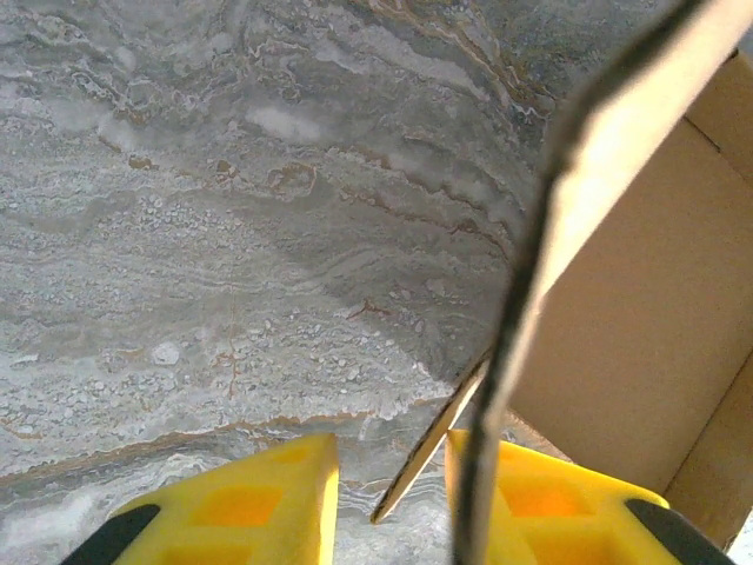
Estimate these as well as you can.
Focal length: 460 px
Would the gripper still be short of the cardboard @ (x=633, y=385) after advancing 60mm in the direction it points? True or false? true
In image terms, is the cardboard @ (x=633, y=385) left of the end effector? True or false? false
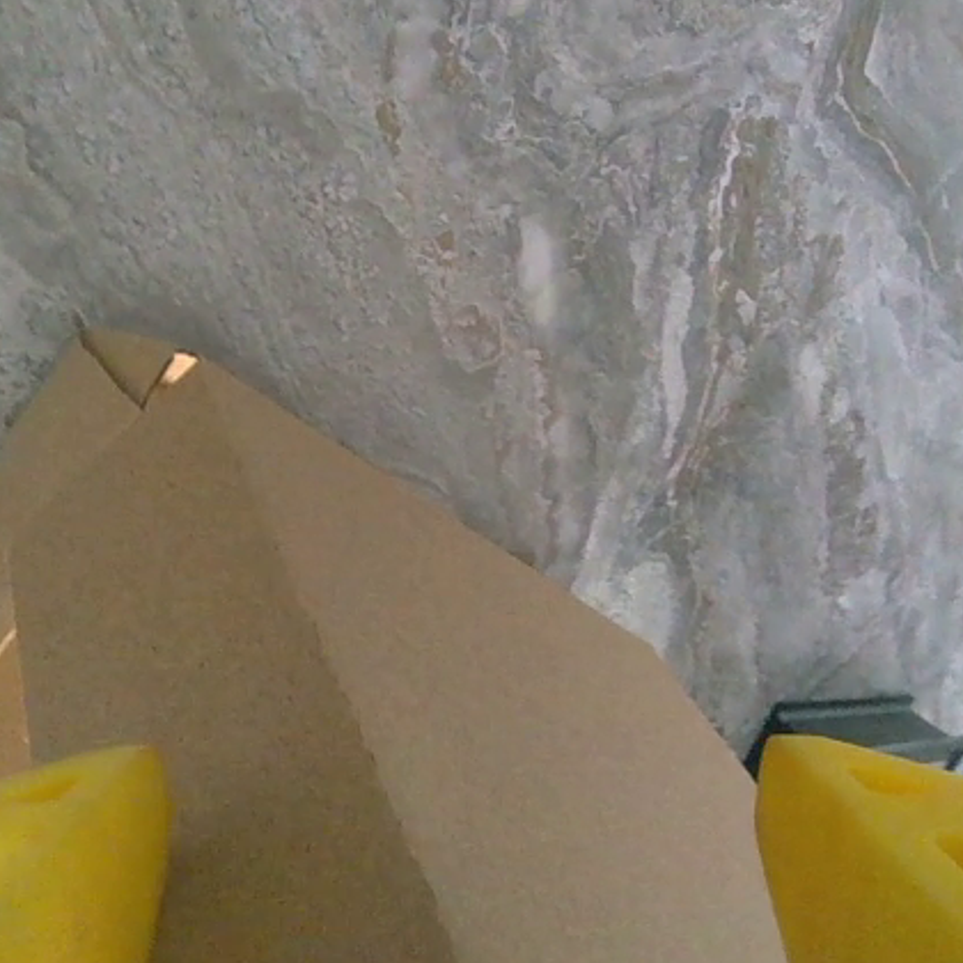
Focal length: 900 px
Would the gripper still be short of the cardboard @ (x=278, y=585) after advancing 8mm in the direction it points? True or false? true
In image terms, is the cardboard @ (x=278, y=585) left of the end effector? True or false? true
